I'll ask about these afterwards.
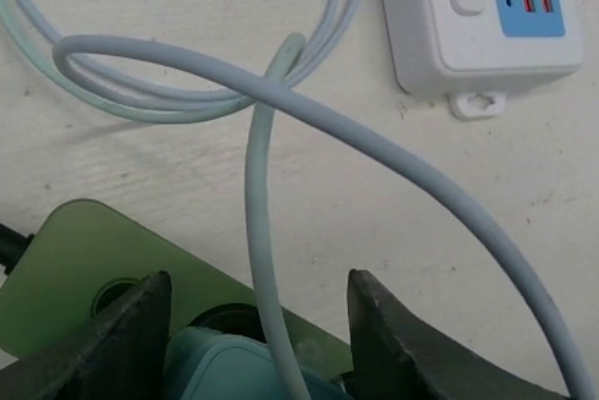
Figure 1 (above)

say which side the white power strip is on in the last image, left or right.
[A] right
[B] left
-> [A]
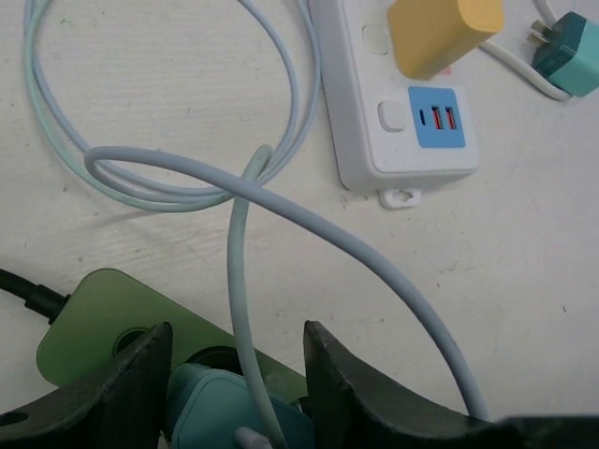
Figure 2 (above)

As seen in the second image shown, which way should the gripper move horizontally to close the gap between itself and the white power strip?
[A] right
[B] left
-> [A]
